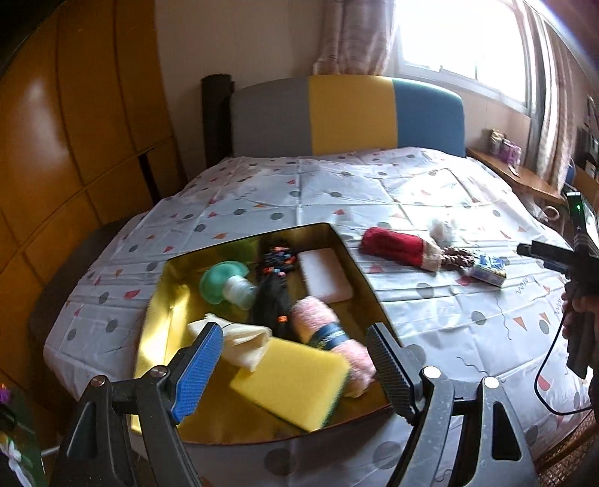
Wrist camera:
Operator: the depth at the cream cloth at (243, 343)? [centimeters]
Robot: ~20.9cm.
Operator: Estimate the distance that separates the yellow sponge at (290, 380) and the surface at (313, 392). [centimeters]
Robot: ~2.4cm.
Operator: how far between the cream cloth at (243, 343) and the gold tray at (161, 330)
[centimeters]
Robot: ~14.7cm.
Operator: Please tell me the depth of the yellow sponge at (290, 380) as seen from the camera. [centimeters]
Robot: ~17.8cm.
